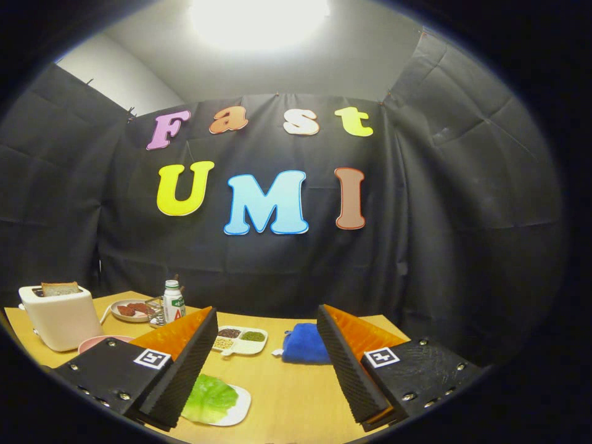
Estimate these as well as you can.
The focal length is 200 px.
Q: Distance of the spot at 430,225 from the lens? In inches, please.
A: Approx. 22.9in
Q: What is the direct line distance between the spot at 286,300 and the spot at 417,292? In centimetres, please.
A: Approx. 46.3cm
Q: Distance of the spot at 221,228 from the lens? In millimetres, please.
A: Approx. 639mm
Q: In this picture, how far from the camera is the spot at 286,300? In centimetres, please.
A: Approx. 61.8cm
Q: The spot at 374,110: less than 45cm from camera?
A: Nope
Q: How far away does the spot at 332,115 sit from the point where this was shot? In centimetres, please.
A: Approx. 68.3cm
